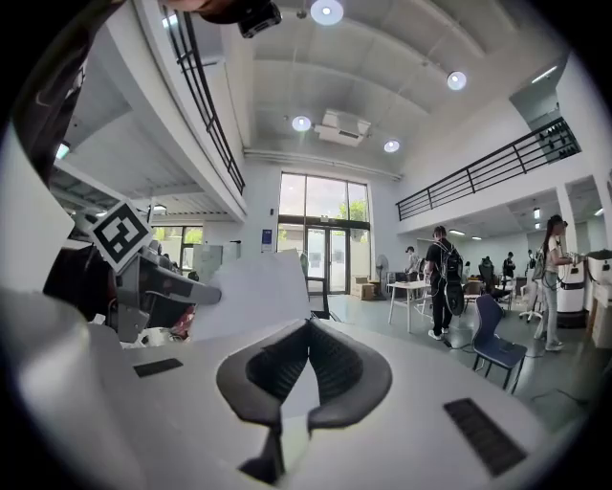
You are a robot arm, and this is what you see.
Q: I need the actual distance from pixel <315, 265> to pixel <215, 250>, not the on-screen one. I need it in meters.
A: Approximately 3.66 m
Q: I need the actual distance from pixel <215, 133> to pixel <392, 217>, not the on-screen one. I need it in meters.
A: Approximately 6.96 m
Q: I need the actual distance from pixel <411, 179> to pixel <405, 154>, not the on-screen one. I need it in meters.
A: Approximately 1.29 m
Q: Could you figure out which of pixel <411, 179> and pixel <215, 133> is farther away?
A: Pixel <411, 179>
